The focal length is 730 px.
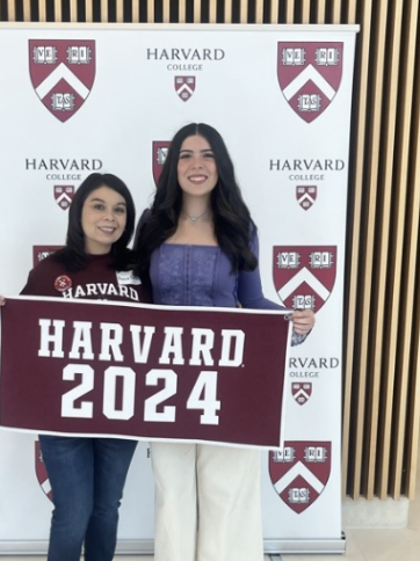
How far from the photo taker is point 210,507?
2613 millimetres

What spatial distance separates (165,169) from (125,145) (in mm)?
491

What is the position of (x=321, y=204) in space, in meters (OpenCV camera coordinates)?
(0.46, -0.31, 3.08)

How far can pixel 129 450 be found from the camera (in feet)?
8.60

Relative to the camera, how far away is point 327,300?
10.3 feet

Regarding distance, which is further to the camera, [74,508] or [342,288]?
[342,288]

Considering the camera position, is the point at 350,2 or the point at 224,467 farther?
the point at 350,2

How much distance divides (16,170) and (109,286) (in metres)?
0.75

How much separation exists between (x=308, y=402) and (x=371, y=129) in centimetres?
122

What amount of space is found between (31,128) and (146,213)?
2.23 feet

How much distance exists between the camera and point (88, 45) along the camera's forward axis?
291cm

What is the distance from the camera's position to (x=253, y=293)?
2.67 m

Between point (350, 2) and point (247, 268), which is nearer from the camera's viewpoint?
point (247, 268)

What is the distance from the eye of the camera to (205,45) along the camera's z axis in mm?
2951

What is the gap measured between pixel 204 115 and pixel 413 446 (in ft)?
5.92

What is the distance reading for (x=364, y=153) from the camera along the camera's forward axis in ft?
10.9

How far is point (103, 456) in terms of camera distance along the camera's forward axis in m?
2.59

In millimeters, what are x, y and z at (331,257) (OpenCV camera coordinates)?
(506, -93, 3120)

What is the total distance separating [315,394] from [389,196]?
0.93m

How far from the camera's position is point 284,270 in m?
3.12

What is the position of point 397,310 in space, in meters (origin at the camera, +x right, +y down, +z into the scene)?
(0.84, 0.14, 3.34)
